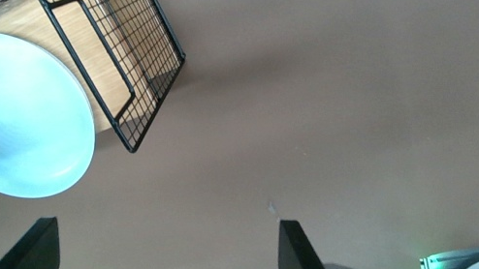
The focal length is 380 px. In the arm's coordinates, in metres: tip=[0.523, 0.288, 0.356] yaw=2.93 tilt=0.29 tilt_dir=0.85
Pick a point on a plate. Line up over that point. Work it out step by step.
Plate: at (13, 108)
Going straight down, the gripper lands at: (226, 40)
Offset right in the image ≈ -0.213 m
Offset up in the image ≈ -0.042 m
Image right, in the arm's axes = (cos(yaw), sin(yaw)) = (cos(2.93), sin(2.93)) = (-0.978, 0.210)
Image up, in the arm's axes = (-sin(yaw), cos(yaw)) = (-0.210, -0.978)
Move = offset right × image right + offset up × image up = -0.213 × (-0.978, 0.210) + (-0.042) × (-0.210, -0.978) = (0.217, -0.004) m
New position = tip + move = (0.523, 0.288) + (0.217, -0.004) = (0.740, 0.284) m
Distance to move = √(0.217² + (-0.004)²) = 0.217 m
Lined up already (within 0.02 m)? 0.217 ≥ 0.02, so no
